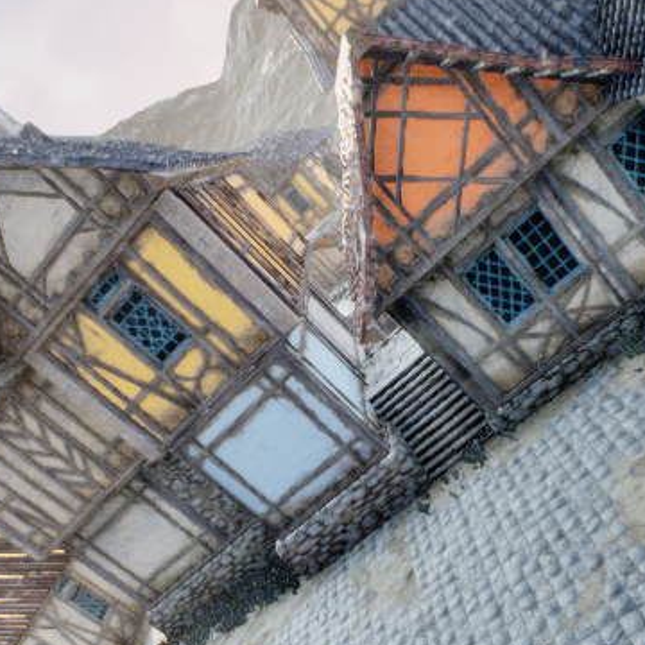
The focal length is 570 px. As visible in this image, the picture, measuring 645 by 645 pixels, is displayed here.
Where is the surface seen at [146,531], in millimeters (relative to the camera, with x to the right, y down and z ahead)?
(-4234, 5023, 13091)

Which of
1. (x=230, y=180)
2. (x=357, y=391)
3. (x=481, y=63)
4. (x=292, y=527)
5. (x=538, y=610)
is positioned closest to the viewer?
(x=538, y=610)

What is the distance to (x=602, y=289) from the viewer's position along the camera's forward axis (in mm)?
9610

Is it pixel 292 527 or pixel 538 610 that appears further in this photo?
pixel 292 527

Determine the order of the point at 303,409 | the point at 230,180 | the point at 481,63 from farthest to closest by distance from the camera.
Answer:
1. the point at 230,180
2. the point at 303,409
3. the point at 481,63

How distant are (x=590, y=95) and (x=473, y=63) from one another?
177cm

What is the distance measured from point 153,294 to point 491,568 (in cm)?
698

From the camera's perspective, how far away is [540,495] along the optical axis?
27.3 feet

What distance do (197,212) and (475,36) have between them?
16.8 ft

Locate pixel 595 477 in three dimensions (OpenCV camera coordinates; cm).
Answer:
(383, 220, 782)

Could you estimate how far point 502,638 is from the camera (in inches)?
267

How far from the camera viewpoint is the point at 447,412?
11.2 meters

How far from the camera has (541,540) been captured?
7.61 metres

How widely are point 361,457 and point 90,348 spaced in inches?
210

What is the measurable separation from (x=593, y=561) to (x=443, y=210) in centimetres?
523

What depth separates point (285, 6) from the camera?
19769 millimetres

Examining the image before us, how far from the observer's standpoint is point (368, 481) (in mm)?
10614

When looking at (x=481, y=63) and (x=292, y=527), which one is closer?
(x=481, y=63)

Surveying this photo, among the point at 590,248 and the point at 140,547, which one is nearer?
the point at 590,248

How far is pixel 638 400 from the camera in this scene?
27.6 ft

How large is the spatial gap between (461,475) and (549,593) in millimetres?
3438

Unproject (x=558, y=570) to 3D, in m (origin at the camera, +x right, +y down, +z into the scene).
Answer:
(3.05, 3.22, 7.02)

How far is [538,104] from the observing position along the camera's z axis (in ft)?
27.4
